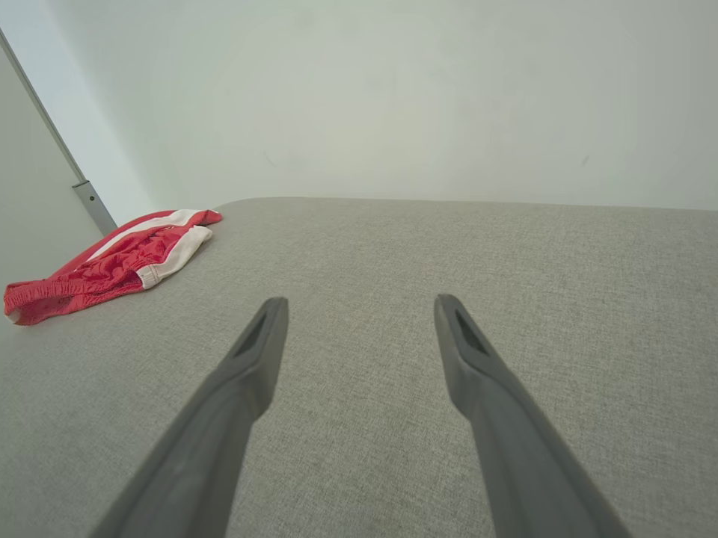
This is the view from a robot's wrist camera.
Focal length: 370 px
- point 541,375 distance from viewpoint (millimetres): 187
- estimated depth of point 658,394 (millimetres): 162
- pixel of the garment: 113,264
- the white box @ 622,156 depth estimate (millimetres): No white box in this image
